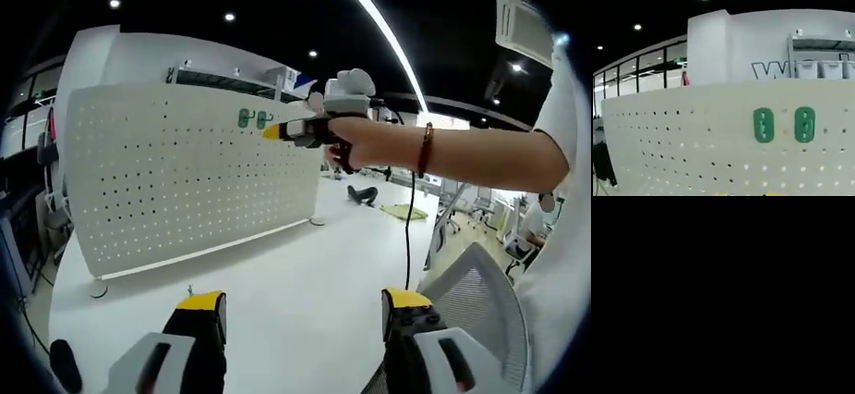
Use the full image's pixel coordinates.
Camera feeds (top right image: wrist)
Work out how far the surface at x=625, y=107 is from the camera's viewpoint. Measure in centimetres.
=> 30.0 cm
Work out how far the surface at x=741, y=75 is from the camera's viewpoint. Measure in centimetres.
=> 270.1 cm
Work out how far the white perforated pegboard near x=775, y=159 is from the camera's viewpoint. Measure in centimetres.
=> 19.8 cm
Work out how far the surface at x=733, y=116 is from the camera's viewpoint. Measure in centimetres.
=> 21.6 cm
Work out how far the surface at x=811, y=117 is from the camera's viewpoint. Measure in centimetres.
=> 18.0 cm
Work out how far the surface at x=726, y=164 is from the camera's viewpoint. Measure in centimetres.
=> 22.3 cm
